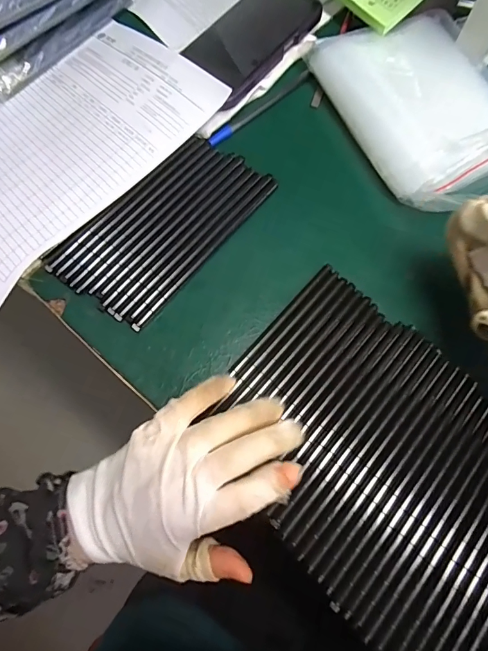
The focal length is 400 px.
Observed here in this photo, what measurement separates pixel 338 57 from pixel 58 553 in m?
0.454

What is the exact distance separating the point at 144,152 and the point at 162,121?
3.4 centimetres

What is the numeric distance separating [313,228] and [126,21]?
0.313 metres

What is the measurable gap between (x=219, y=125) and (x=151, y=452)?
28.7cm

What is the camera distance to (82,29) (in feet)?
1.358

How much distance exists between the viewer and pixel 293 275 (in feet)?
1.248

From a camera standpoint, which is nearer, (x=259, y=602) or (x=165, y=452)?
(x=165, y=452)

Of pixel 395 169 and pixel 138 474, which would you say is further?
pixel 395 169

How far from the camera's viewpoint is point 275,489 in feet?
0.763

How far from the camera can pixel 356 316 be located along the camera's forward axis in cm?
30.7

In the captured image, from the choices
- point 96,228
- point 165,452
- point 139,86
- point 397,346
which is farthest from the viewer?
point 139,86

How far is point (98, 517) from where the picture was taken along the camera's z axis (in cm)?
25.4

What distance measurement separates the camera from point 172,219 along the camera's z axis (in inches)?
13.22

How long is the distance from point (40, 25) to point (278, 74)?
0.236m

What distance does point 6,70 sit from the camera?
1.260ft

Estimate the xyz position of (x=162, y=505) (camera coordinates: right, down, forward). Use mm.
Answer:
(-48, 105, 233)

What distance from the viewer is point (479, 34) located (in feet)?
1.215

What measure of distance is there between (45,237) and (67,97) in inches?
6.26

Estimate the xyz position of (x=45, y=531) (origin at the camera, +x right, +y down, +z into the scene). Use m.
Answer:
(-0.124, 0.129, 0.251)

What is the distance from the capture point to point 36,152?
36.4cm

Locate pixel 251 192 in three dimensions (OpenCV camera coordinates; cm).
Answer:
(0.6, -11.4, 34.4)

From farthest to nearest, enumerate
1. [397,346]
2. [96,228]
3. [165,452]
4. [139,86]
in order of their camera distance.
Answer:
[139,86], [96,228], [397,346], [165,452]

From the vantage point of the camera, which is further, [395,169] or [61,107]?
[61,107]
